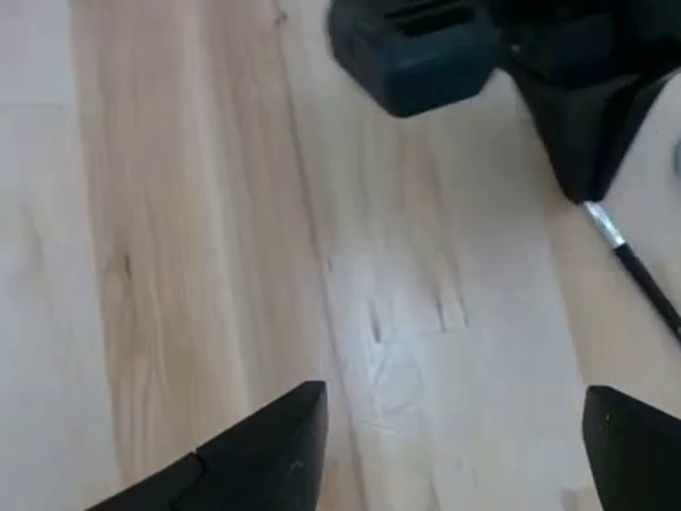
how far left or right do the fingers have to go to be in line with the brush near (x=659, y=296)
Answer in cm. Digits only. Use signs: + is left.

-10.1

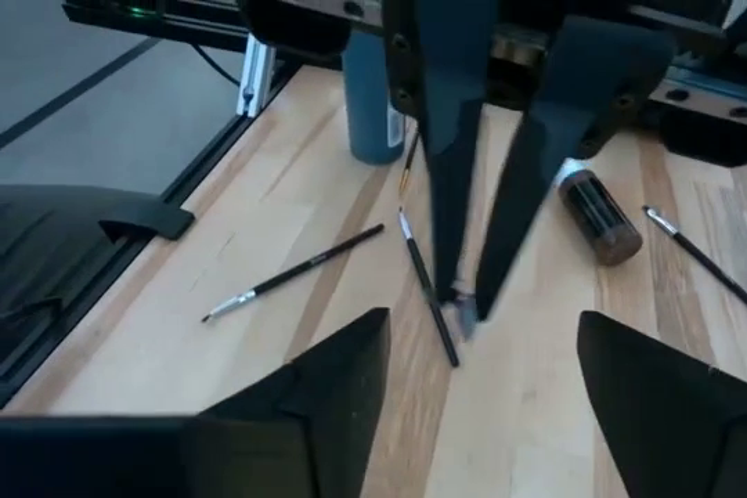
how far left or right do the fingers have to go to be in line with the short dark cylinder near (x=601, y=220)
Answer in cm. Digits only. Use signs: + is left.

-10.5

